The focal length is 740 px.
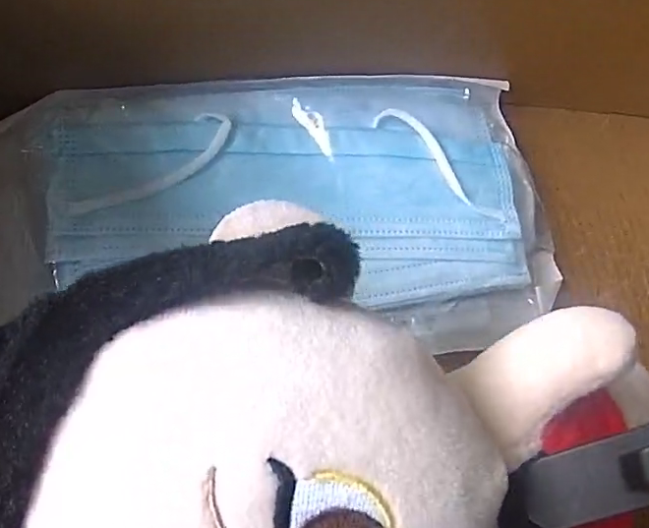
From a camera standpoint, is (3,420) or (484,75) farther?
(484,75)

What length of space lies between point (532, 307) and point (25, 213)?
0.193 metres

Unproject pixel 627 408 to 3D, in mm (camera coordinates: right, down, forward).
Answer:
(86, 36, 193)

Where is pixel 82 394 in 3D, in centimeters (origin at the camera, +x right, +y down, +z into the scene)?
(-4.5, 2.3, 13.0)

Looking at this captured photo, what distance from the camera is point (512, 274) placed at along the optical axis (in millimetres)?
282

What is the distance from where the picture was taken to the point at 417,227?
10.80 inches

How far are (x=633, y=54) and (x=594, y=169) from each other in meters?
0.059

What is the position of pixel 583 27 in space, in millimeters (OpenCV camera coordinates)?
(108, -102, 283)

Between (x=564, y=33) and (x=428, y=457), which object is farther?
(x=564, y=33)

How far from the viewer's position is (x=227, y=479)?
12.5 centimetres

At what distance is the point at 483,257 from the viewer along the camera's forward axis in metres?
0.279

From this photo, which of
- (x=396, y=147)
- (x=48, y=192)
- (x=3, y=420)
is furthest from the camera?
(x=396, y=147)

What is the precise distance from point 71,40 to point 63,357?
13.8cm

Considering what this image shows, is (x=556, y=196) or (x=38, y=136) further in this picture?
(x=556, y=196)

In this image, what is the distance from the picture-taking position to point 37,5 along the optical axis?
20.8cm

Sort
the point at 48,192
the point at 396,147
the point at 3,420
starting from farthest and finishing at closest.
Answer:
the point at 396,147, the point at 48,192, the point at 3,420

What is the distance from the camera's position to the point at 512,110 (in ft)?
1.084

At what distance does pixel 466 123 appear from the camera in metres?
0.294

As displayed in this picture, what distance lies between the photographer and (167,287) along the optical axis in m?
0.139

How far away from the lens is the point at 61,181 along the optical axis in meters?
0.245

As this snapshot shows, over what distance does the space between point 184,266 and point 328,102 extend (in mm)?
156

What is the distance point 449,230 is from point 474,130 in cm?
4.7

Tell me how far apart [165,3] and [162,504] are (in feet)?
0.547
